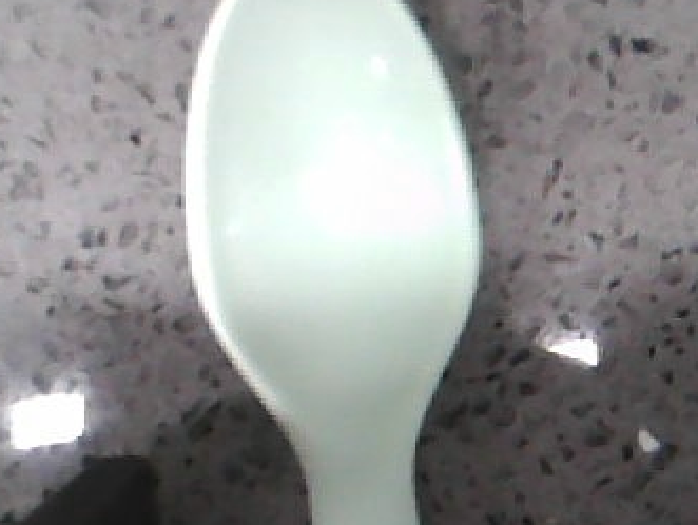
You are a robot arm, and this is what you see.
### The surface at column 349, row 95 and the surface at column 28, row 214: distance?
0.04 m

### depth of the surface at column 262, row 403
0.13 m

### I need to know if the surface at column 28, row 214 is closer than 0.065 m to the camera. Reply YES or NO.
NO

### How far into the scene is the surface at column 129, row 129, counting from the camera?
0.13 m

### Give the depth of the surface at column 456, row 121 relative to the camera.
0.12 m

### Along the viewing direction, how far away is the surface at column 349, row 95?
0.11 m

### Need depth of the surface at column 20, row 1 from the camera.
0.13 m

